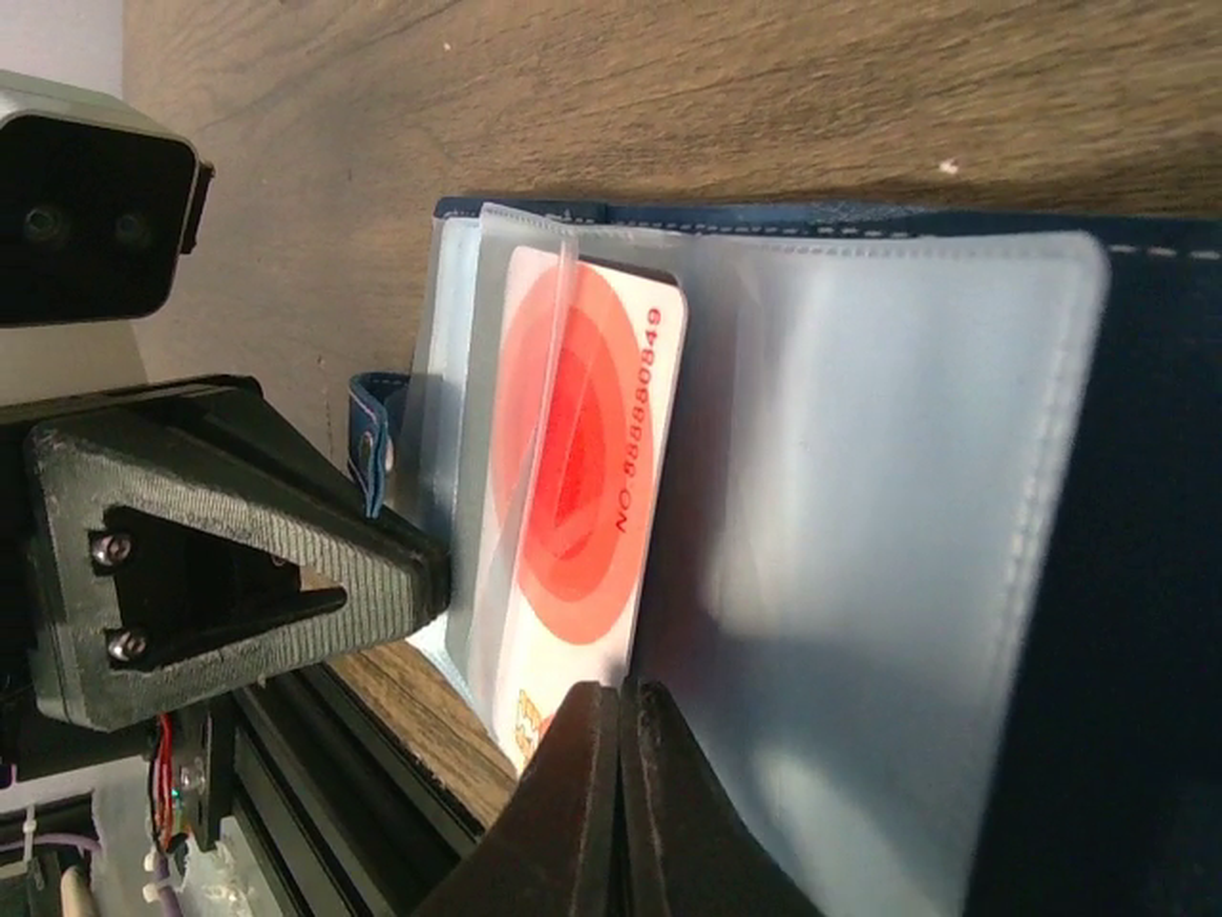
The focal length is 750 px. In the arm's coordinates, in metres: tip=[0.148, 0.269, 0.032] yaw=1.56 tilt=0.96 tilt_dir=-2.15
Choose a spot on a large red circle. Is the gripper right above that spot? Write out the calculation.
Large red circle: at (587, 520)
Going straight down, the gripper lands at: (624, 726)
Gap right in the image: about -0.009 m
Gap up in the image: about 0.026 m
Image right, in the arm's axes = (cos(yaw), sin(yaw)) = (cos(1.56), sin(1.56)) = (0.011, 1.000)
Image up, in the arm's axes = (-sin(yaw), cos(yaw)) = (-1.000, 0.011)
Move = gap right * image right + gap up * image up = -0.009 * (0.011, 1.000) + 0.026 * (-1.000, 0.011) = (-0.026, -0.009) m
Target = tip + move = (0.148, 0.269) + (-0.026, -0.009) = (0.122, 0.260) m
Distance to move = sqrt((-0.026)^2 + (-0.009)^2) = 0.028 m
Lined up (within 0.02 m)? 0.028 >= 0.02, so no
